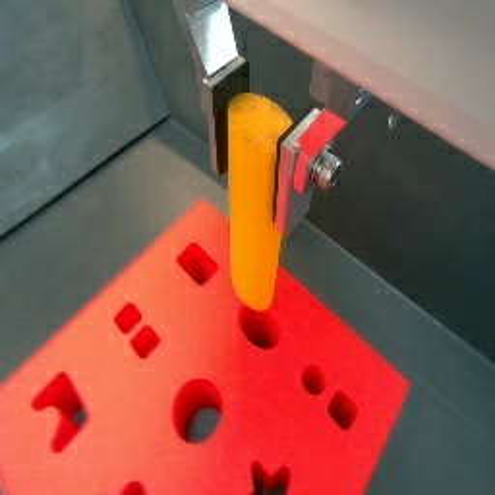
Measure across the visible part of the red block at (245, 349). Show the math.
Real size ≈ 26.3 cm
Edges: (41, 349), (370, 349)
Size in pixels = 370 − 41 = 329 px
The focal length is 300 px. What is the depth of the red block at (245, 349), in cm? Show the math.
Distance = focal length × real size ÷ size in pixels = 300 × 26.3 ÷ 329 = 24.0 cm
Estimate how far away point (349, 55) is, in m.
0.07
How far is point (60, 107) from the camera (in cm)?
41.0
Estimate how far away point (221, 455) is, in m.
0.20
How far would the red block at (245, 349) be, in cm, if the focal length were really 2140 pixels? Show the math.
Distance = focal length × real size ÷ size in pixels = 2140 × 26.3 ÷ 329 = 171.1 cm
